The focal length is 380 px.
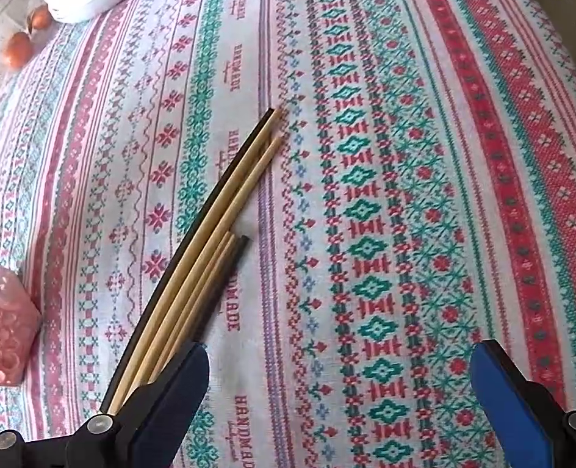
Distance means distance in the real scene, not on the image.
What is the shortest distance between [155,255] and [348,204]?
110 millimetres

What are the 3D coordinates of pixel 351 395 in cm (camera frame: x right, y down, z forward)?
(2.5, 6.8, 14.5)

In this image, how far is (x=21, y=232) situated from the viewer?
26.2 cm

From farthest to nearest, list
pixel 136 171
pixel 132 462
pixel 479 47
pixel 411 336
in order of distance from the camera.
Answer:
pixel 136 171, pixel 479 47, pixel 411 336, pixel 132 462

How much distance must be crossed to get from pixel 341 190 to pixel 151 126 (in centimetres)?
14.3

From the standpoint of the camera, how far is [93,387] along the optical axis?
19.2 centimetres

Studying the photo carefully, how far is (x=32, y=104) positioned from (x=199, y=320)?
0.326 meters

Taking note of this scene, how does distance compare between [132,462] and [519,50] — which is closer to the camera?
[132,462]

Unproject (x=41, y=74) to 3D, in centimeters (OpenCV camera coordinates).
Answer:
(-28.9, -18.0, 33.3)

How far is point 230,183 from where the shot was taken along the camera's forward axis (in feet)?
0.629

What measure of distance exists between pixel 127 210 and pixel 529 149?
226mm

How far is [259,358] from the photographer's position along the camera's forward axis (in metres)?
0.164

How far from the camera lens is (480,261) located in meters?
0.143

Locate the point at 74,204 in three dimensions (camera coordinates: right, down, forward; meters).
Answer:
(-0.156, -0.022, 0.241)

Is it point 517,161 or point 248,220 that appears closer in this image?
point 517,161

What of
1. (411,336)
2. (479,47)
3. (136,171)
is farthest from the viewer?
(136,171)

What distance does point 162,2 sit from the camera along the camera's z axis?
0.287 metres

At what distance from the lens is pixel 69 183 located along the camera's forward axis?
9.90 inches

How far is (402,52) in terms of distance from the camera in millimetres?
189

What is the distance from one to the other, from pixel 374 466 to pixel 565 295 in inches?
4.24

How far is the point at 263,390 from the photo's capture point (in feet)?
0.520

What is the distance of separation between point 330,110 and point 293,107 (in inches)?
0.86

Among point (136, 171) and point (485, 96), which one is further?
point (136, 171)
